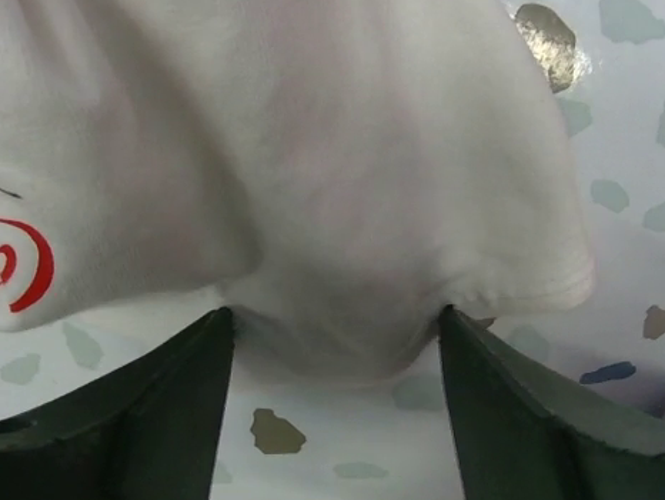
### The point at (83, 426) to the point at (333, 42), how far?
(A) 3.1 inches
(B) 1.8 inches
A

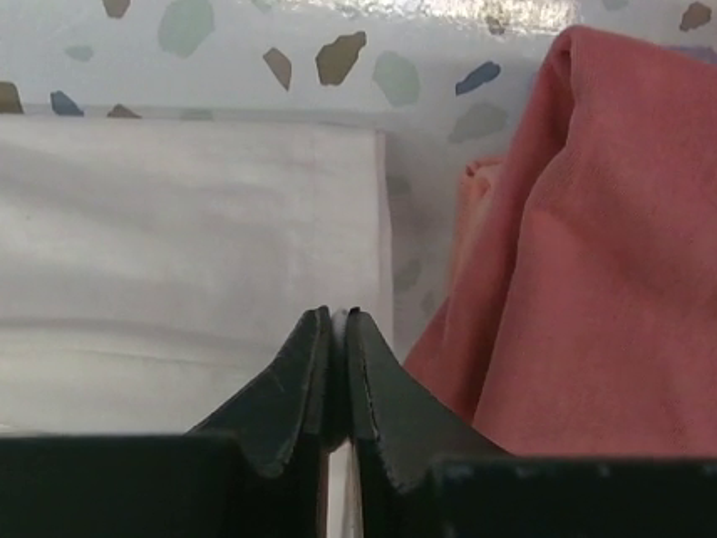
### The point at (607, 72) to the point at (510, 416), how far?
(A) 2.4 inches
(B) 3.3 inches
B

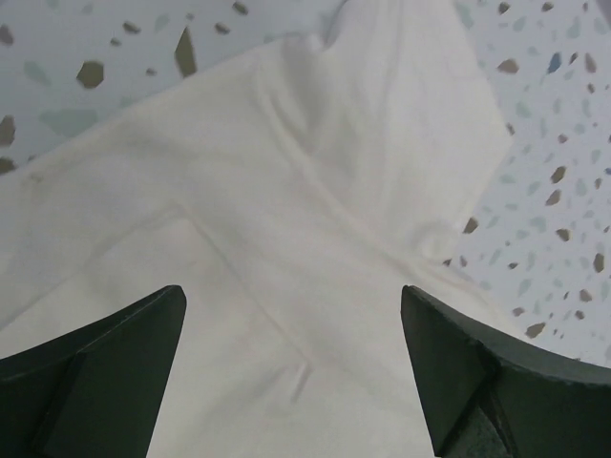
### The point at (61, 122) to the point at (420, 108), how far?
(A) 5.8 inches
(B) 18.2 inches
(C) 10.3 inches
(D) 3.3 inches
C

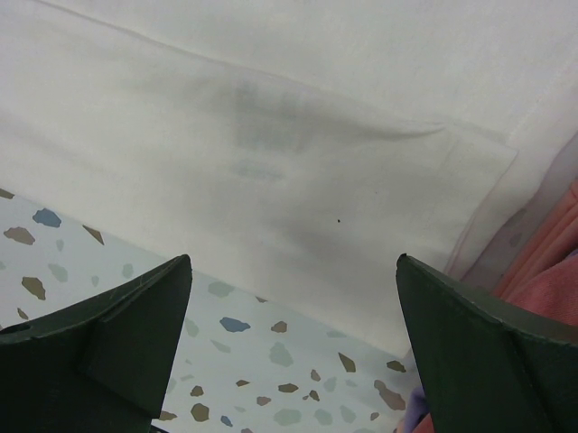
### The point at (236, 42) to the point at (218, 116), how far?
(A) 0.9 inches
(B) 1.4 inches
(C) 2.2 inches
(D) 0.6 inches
B

